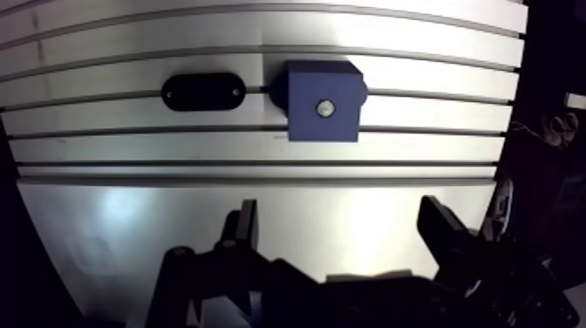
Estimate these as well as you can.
The spot at pixel 551,133 vs the blue block near 322,98: is the first one farther from the camera? Answer yes or no.

yes

how far away is the blue block near 322,98 from the spot at pixel 302,116
Answer in a sentence.

That's roughly 2.8 cm.

Estimate depth: the spot at pixel 475,47. Tell me briefly.

Looks like 36.0 cm.

Say how far the spot at pixel 450,146 is from the spot at pixel 475,47. Answer in a sentence.

That's roughly 14.4 cm.

What's the distance from my viewpoint to the spot at pixel 144,229? Tell me briefly.

48.8 cm from the camera.

Less than 80 cm between the lens and the spot at pixel 450,146? Answer yes or no.

yes

